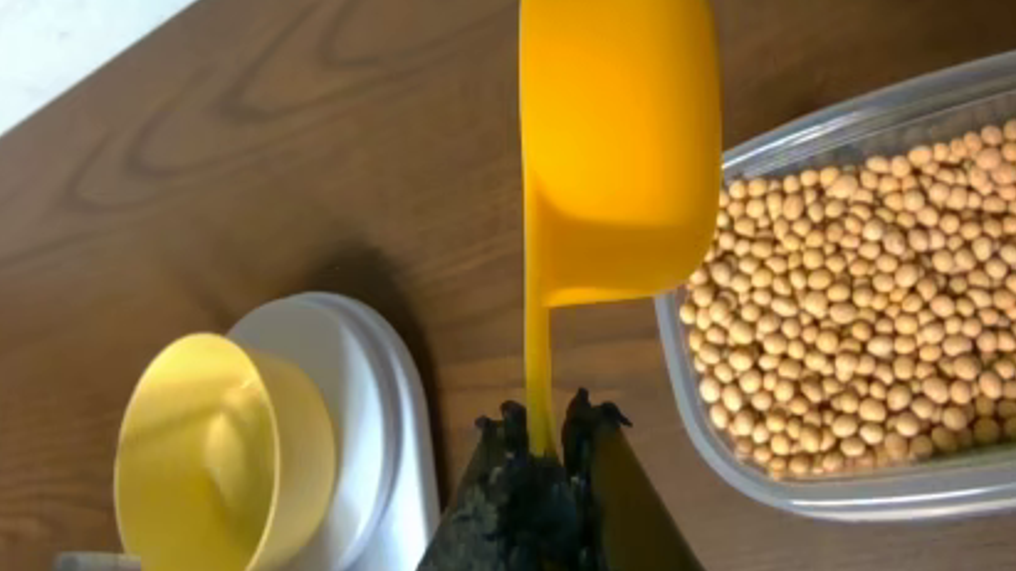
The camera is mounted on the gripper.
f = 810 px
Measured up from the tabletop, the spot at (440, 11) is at 0.0 centimetres.
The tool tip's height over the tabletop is 23.7 centimetres.
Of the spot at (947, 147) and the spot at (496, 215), the spot at (496, 215) is lower.
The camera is 32.2 centimetres above the tabletop.
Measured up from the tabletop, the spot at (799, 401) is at 6.6 centimetres.
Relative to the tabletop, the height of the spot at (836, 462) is 6.7 centimetres.
